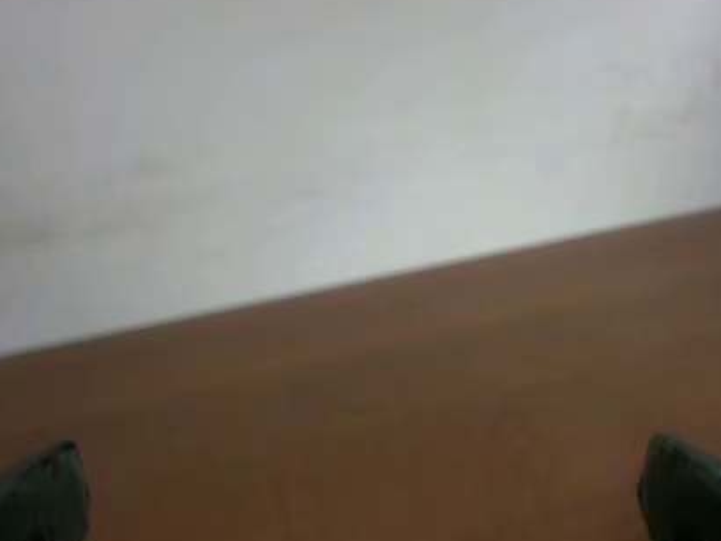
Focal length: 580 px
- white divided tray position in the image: Not in frame
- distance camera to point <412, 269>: 69.0 cm
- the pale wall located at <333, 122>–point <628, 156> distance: 37.9 cm
